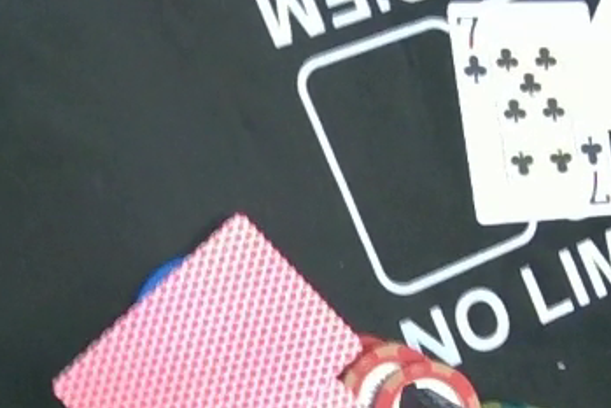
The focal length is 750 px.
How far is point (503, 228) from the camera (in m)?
0.287
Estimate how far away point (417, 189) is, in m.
0.283
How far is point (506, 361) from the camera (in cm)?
28.1
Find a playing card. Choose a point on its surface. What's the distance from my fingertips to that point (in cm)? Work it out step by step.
Where the fingertips would meet: at (176, 405), depth ≈ 14.8 cm
Playing card: at (541, 177), depth ≈ 29.3 cm
Forward = object depth − fingertip depth = 29.3 − 14.8 = 14.5 cm
Right of the fingertips ≈ 13.5 cm
Down from the fingertips ≈ -6.5 cm
Straight-line distance = √(forward² + right² + down²) = √(14.5² + 13.5² + (-6.5)²) = 20.9 cm
